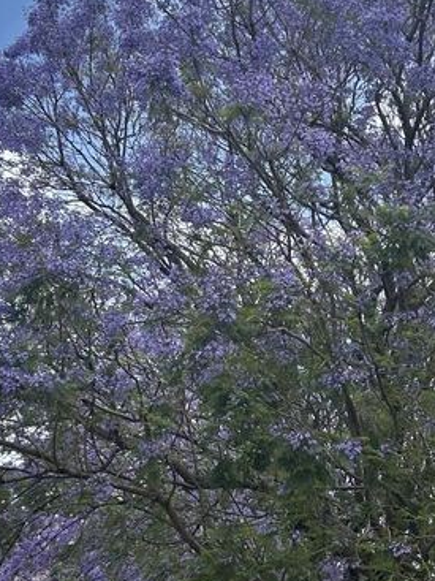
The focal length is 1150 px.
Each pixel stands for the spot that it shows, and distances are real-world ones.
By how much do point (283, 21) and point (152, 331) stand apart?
4200 millimetres

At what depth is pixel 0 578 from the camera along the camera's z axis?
60.1 feet

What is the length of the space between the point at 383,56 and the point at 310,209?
191cm

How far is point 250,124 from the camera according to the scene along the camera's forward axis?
1307 centimetres

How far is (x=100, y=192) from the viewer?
14863 millimetres

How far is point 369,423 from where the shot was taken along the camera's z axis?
40.2 feet

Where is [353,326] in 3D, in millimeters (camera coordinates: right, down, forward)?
(1359, 364, 11452)

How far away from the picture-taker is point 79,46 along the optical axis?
14796mm

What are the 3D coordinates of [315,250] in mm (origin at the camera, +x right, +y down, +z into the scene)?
(1086, -435, 12726)

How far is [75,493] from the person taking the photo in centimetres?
1412

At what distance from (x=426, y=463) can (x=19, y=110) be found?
7.02 meters

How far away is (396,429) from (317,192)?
10.2ft

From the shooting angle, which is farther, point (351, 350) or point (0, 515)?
point (0, 515)

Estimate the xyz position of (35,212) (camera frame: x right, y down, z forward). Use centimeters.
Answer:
(-206, -87, 1320)

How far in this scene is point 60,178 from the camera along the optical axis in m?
14.9

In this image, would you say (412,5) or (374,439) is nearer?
(374,439)

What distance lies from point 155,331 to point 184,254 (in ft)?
6.16

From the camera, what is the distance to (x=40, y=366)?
35.8ft

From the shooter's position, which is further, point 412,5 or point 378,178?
point 412,5

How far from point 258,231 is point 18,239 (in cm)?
286

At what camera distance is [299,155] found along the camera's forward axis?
13022 mm
